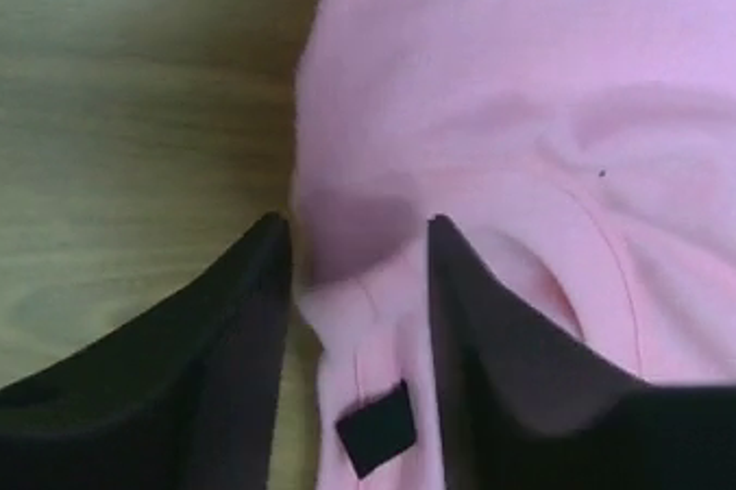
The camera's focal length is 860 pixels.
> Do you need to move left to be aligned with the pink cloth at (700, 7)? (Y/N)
N
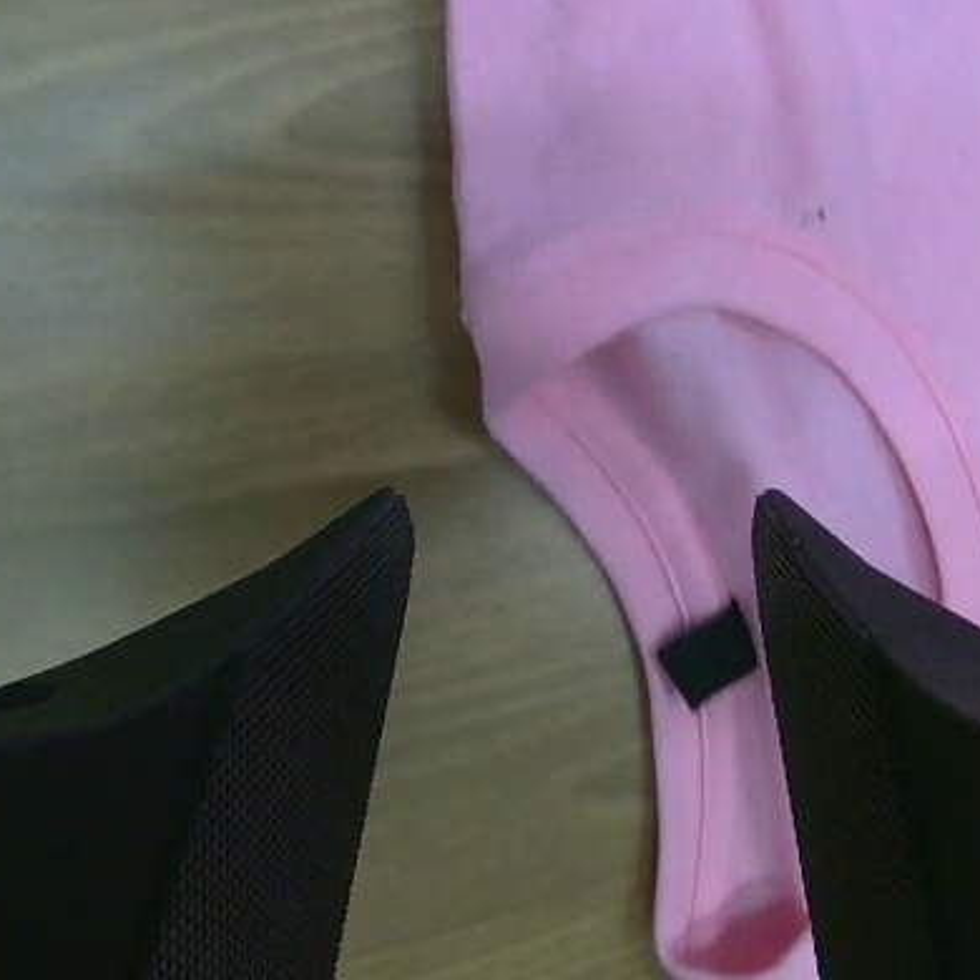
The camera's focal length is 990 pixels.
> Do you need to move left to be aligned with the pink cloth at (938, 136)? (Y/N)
N
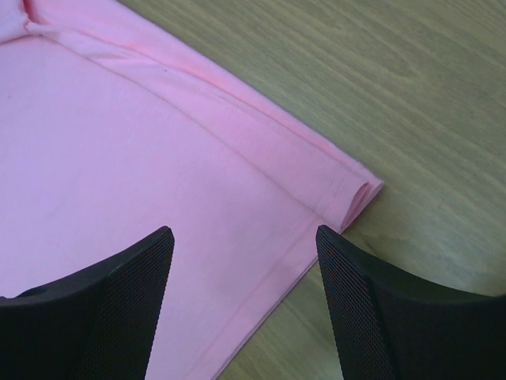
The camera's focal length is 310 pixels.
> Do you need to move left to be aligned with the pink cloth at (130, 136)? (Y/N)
Y
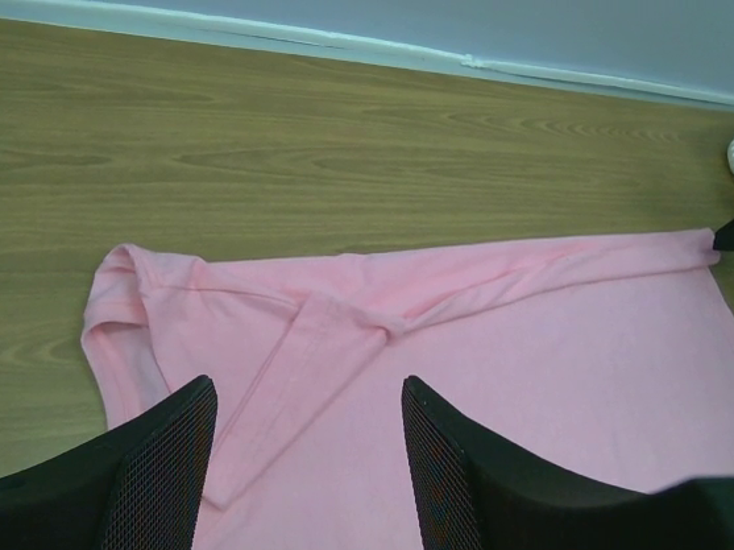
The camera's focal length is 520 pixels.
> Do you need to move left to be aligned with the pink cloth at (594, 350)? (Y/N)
N
